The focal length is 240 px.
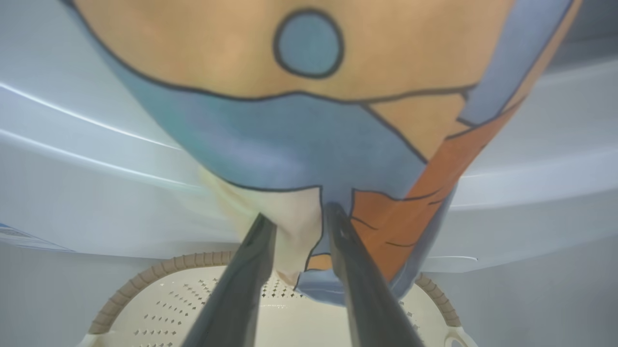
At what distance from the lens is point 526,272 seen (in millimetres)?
380

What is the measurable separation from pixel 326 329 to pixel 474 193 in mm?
250

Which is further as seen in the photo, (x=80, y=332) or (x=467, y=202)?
(x=80, y=332)

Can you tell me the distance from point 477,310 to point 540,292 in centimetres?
14.3

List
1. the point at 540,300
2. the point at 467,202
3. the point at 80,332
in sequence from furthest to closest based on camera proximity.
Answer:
the point at 540,300 → the point at 80,332 → the point at 467,202

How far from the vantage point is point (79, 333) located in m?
0.230

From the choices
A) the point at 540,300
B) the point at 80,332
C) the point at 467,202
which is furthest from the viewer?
the point at 540,300

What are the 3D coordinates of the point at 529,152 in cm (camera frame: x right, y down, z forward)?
(11.0, -0.8, 11.4)

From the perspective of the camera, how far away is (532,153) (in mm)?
114

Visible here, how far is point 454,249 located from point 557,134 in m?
0.149

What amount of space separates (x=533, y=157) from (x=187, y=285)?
0.840ft

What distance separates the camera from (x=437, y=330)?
0.609 feet

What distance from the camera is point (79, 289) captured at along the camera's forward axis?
0.829 ft

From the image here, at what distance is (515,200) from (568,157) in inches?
1.29

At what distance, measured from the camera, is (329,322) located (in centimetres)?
28.8

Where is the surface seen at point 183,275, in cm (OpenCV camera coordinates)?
(-10.0, 8.6, 18.3)

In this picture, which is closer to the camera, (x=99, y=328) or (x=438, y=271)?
(x=99, y=328)

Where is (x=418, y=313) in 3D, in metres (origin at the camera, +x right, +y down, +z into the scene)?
(0.093, 0.127, 0.198)

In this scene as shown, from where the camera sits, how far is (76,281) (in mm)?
256

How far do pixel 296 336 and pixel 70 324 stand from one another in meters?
0.250

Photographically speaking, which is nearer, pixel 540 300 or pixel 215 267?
pixel 215 267

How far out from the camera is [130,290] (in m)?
0.159

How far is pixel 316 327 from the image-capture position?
0.284 m
